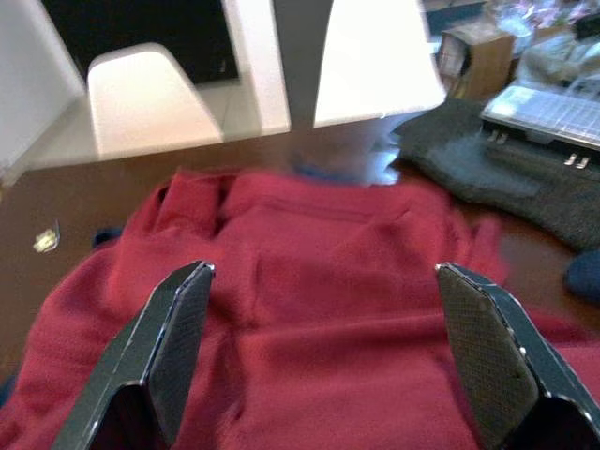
**Could you estimate how far the point at (330, 353) is from the camera in cm? Format: JSON**
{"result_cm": 13.7}

**between the point at (410, 161) and the point at (569, 369) which is further from camera
Format: JSON**
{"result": "point at (410, 161)"}

**Is the camera closer to the point at (203, 317) than to the point at (239, 255)? Format: JSON**
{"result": true}

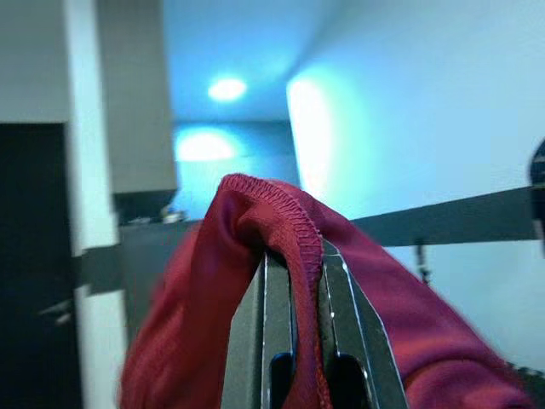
**Could you estimate how far the point at (174, 337) is from the camera in cm? Format: JSON**
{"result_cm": 11.6}

**between the point at (292, 319) and the point at (402, 323) which is further from camera
Format: JSON**
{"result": "point at (402, 323)"}

**Is the camera closer to the point at (169, 348) than to the point at (454, 386)? Format: JSON**
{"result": false}

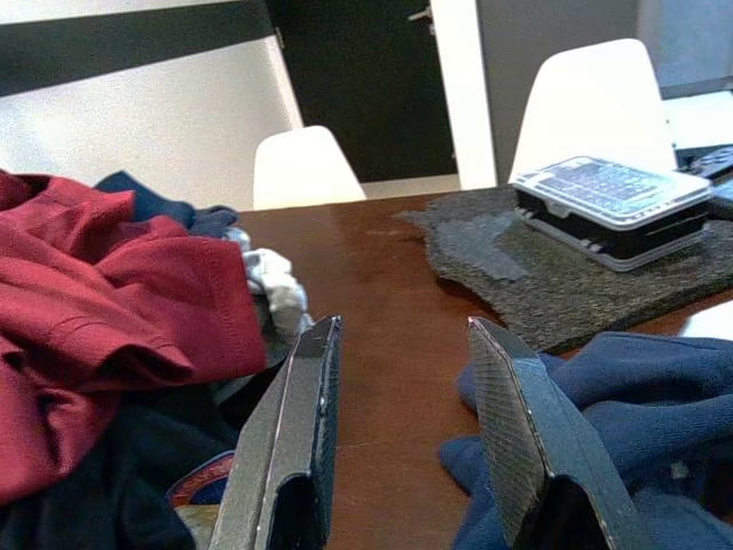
**Could you estimate how far the point at (184, 395) is from the camera in cm? Format: JSON**
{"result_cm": 25.3}

**between the point at (549, 356) and the point at (54, 343) which is further from camera
Format: JSON**
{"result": "point at (549, 356)"}

**Is the camera closer to the point at (668, 416) than to the point at (502, 217)? Format: JSON**
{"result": true}

